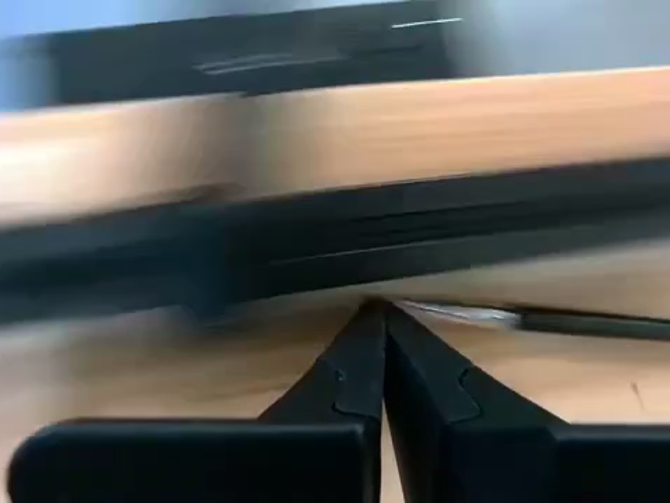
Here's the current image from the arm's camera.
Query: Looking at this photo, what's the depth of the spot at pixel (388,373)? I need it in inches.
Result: 3.5 in
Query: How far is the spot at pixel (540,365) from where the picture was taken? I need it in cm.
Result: 10.8 cm
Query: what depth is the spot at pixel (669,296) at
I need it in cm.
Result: 11.2 cm
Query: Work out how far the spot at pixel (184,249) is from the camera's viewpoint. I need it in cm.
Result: 9.2 cm
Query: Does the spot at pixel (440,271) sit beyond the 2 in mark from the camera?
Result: yes
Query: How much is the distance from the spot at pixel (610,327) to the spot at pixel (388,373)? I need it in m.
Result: 0.060 m
